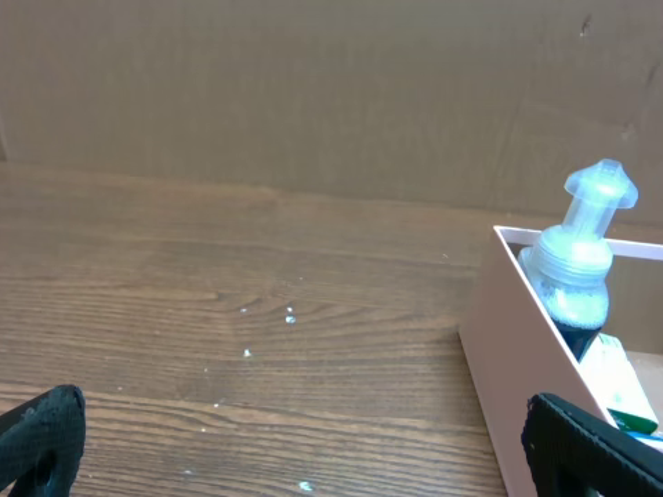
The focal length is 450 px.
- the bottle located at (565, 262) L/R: right
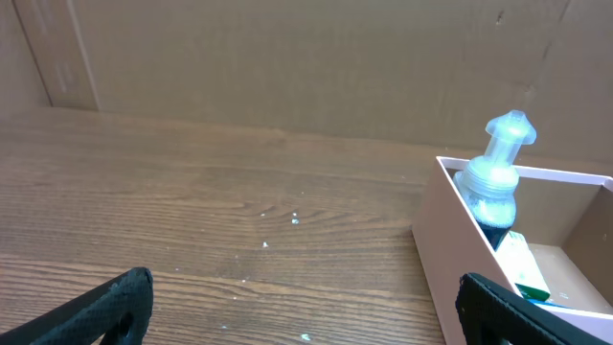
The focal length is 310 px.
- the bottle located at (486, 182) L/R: right
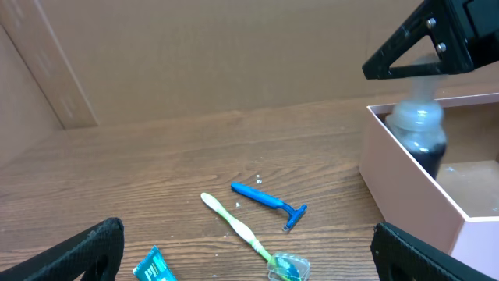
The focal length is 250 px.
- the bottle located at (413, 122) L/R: right
